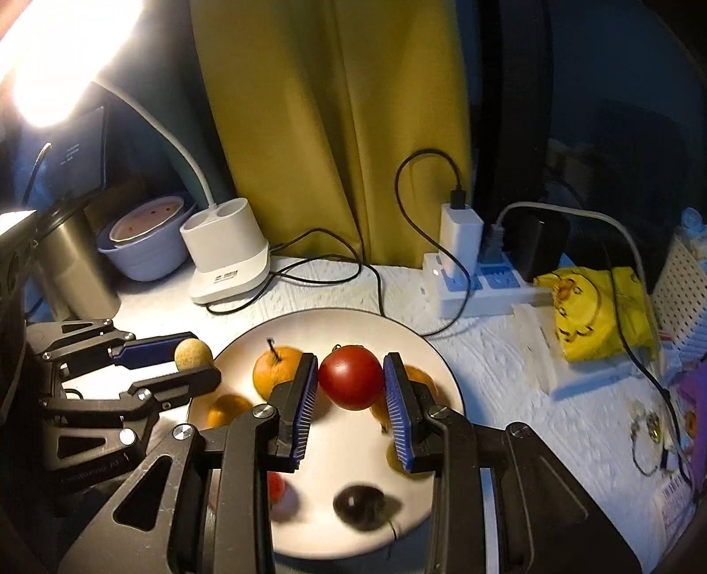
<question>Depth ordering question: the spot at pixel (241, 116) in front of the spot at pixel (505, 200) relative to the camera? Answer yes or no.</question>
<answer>Yes.</answer>
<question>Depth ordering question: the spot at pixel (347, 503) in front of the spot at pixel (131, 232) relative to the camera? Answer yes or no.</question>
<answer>Yes.</answer>
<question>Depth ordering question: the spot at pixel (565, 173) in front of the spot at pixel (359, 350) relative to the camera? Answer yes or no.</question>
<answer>No.</answer>
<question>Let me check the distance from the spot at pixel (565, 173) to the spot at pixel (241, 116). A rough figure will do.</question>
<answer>The vector from the spot at pixel (565, 173) to the spot at pixel (241, 116) has a length of 37 centimeters.</answer>
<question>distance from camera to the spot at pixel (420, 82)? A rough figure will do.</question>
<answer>From where the picture was taken, the spot at pixel (420, 82) is about 16 centimeters away.</answer>
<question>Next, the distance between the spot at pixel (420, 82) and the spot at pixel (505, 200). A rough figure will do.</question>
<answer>Taking depth into account, the spot at pixel (420, 82) and the spot at pixel (505, 200) are 16 centimeters apart.</answer>
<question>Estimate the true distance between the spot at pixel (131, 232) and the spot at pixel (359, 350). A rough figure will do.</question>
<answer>The direct distance between the spot at pixel (131, 232) and the spot at pixel (359, 350) works out to 36 centimeters.</answer>
